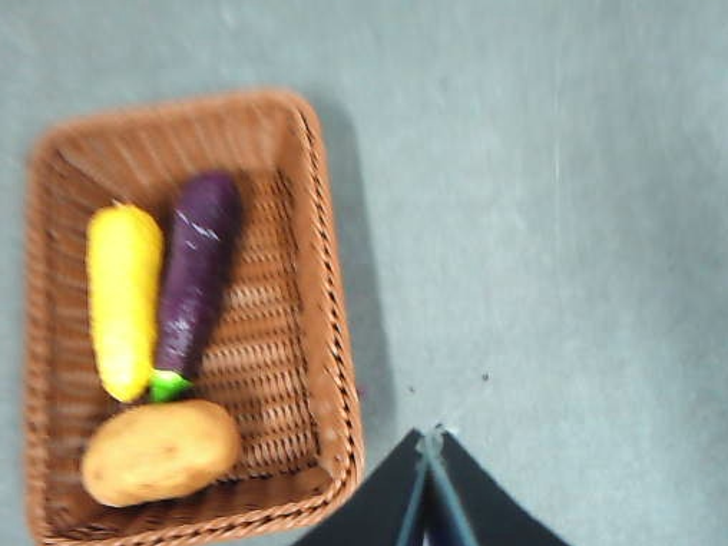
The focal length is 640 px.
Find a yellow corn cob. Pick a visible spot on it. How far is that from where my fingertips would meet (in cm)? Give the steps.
Where the fingertips would meet: pixel (434, 443), depth: about 13.4 cm
Yellow corn cob: pixel (123, 234), depth: about 41.8 cm
Ahead = object depth - fingertip depth = 41.8 - 13.4 = 28.4 cm
Right of the fingertips: about -20.0 cm
Down from the fingertips: about -8.1 cm
Straight-line distance = sqrt(ahead^2 + right^2 + down^2) = sqrt(28.4^2 + (-20.0)^2 + (-8.1)^2) = 35.7 cm
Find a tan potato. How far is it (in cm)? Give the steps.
Location: (155, 450)
Edge pixels: (151, 404), (167, 497)
Size in pixels = sqrt((167 - 151)^2 + (497 - 404)^2) = 94 px
Real size: about 5.4 cm
Distance from the camera = focal length * real size / size in pixels = 640 * 5.4 / 94 = 36.8 cm
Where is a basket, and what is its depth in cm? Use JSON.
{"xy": [275, 367], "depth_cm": 43.9}
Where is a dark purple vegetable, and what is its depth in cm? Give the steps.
Location: (209, 207)
Edge pixels: (181, 391), (214, 173)
Size in pixels = sqrt((214 - 181)^2 + (391 - 173)^2) = 220 px
Real size: about 14.6 cm
Distance from the camera = focal length * real size / size in pixels = 640 * 14.6 / 220 = 42.5 cm
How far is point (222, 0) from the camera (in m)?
0.54
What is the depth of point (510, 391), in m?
0.45
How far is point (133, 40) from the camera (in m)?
0.52
